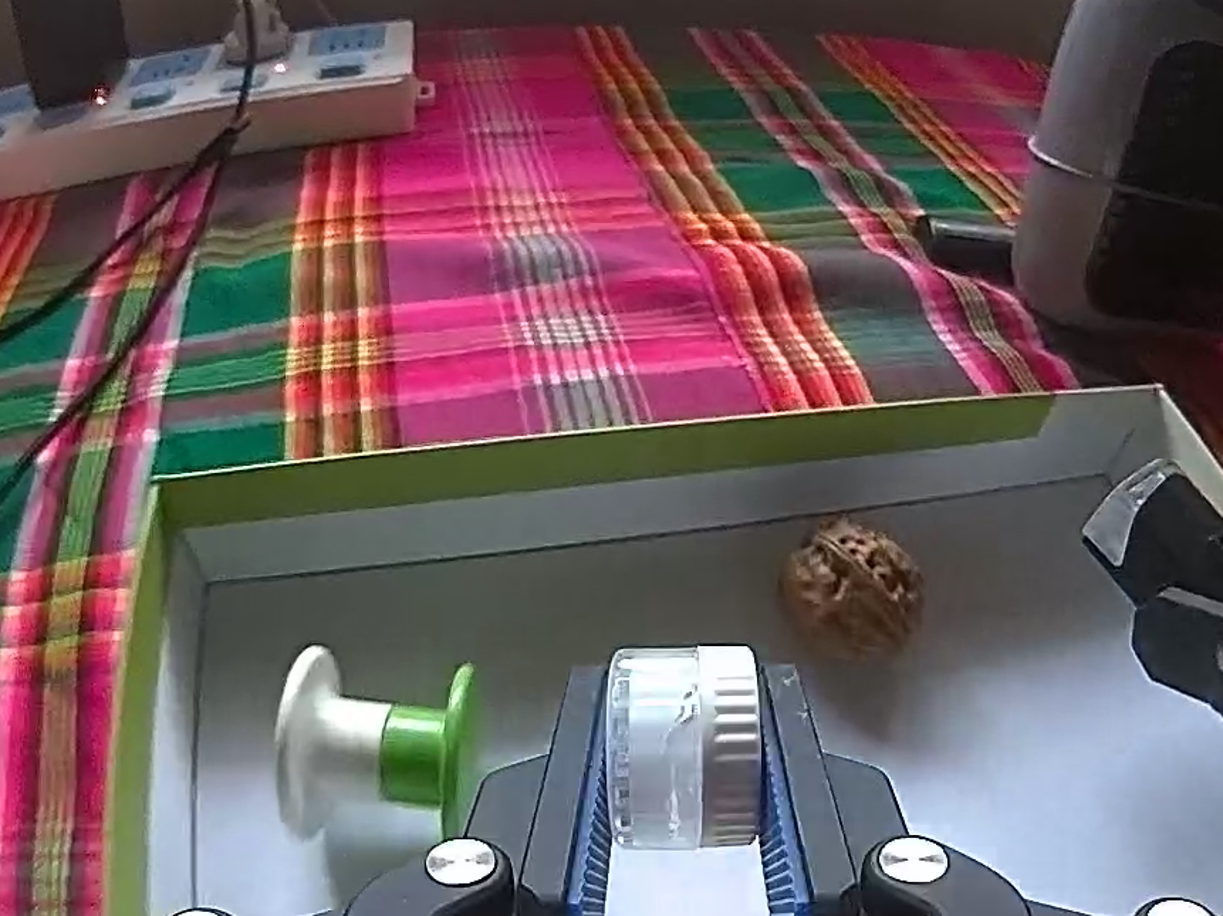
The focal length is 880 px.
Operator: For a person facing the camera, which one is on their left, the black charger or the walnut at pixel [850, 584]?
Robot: The walnut
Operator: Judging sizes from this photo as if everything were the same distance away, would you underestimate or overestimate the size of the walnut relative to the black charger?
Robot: Overestimate
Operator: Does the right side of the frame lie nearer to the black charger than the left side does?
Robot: No
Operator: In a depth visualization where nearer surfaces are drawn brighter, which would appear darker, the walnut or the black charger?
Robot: The black charger
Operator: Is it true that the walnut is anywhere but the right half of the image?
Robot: No
